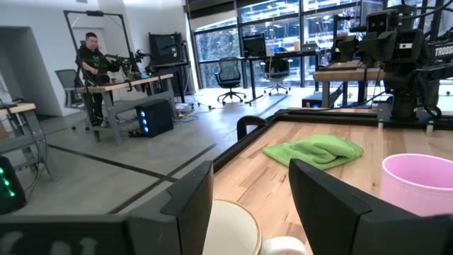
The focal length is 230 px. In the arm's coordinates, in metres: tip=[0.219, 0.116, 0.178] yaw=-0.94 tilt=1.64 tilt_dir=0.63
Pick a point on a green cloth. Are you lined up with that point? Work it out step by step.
Green cloth: at (324, 151)
Spot straight below the gripper: below the picture
Gap right in the picture ≈ 0.168 m
Gap up in the picture ≈ 0.335 m
Picture right, in the arm's axes = (cos(yaw), sin(yaw)) = (cos(-0.94), sin(-0.94)) = (0.590, -0.808)
Picture up, in the arm's axes = (-sin(yaw), cos(yaw)) = (0.808, 0.590)
Move = gap right × picture right + gap up × picture up = 0.168 × (0.590, -0.808) + 0.335 × (0.808, 0.590) = (0.370, 0.062) m
New position = tip + move = (0.219, 0.116) + (0.370, 0.062) = (0.589, 0.178) m
Distance to move = √(0.370² + 0.062²) = 0.375 m
Lined up (within 0.02 m)? 0.375 ≥ 0.02, so no
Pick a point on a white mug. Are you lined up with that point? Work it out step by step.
White mug: at (233, 234)
Spot straight below the gripper: below the picture
Gap right in the picture ≈ -0.015 m
Gap up in the picture ≈ 0.053 m
Picture right, in the arm's axes = (cos(yaw), sin(yaw)) = (cos(-0.94), sin(-0.94)) = (0.590, -0.808)
Picture up, in the arm's axes = (-sin(yaw), cos(yaw)) = (0.808, 0.590)
Move = gap right × picture right + gap up × picture up = -0.015 × (0.590, -0.808) + 0.053 × (0.808, 0.590) = (0.034, 0.043) m
New position = tip + move = (0.219, 0.116) + (0.034, 0.043) = (0.253, 0.159) m
Distance to move = √(0.034² + 0.043²) = 0.055 m
Lined up (within 0.02 m)? 0.055 ≥ 0.02, so no
